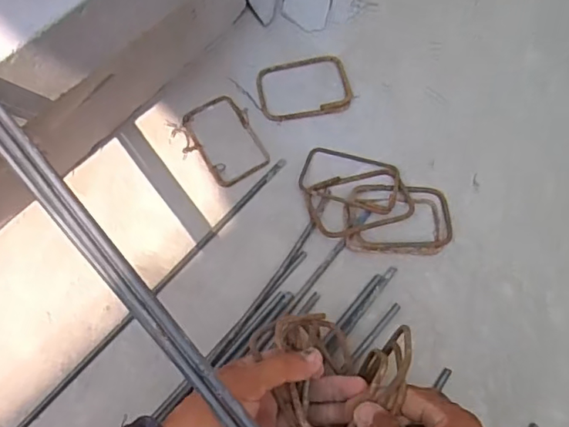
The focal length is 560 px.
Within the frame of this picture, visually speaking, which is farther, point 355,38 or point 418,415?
point 355,38

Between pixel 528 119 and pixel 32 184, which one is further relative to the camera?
pixel 528 119

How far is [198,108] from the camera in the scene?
62.1 cm

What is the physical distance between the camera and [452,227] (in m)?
0.58

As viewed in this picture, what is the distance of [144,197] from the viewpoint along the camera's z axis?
23.35 inches

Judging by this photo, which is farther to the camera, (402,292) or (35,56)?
(402,292)

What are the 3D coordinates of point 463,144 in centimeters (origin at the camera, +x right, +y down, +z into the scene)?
(19.8, -7.6, 61.7)

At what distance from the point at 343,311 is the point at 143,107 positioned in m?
0.31

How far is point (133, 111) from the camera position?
24.39 inches

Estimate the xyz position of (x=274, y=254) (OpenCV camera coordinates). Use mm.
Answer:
(-11, 42, 572)

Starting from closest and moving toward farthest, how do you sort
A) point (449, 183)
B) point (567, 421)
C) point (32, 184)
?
1. point (32, 184)
2. point (567, 421)
3. point (449, 183)

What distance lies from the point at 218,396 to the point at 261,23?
44.8cm

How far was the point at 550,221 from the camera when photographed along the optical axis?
589 millimetres

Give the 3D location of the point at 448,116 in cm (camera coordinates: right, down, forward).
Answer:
(18.5, -10.9, 63.0)

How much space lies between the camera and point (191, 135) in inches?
24.09

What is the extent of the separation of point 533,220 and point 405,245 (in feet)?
0.48

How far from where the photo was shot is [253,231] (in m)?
0.58

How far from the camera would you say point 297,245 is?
22.41 inches

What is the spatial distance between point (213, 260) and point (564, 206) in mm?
376

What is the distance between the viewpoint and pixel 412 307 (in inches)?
21.83

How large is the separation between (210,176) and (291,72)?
0.15m

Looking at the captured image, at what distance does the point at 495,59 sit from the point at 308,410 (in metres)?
0.45

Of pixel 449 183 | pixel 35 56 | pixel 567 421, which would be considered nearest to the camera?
pixel 35 56
